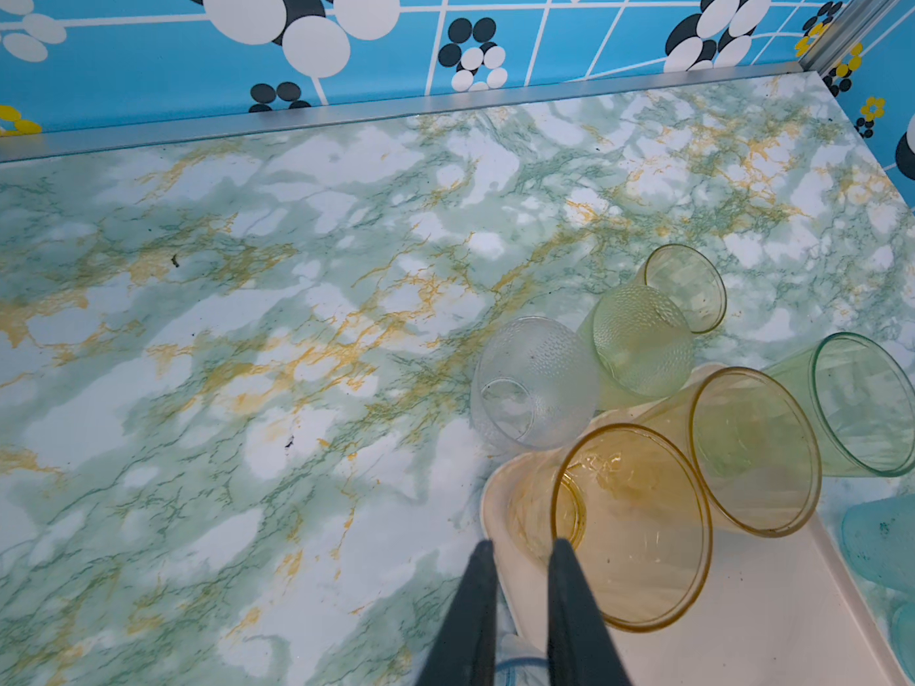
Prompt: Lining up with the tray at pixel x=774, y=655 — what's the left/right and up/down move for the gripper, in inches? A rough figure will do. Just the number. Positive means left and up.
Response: [-8, -11]

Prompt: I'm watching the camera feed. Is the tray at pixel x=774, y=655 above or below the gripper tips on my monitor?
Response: below

